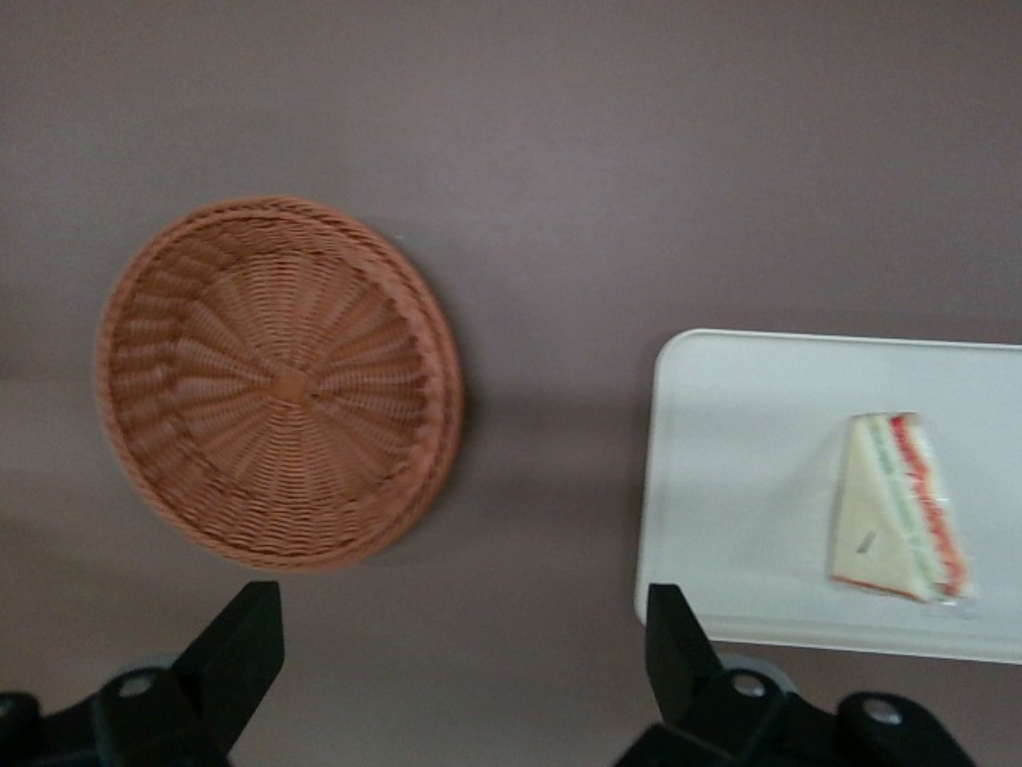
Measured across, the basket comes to 29.0 cm.
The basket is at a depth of 51.3 cm.
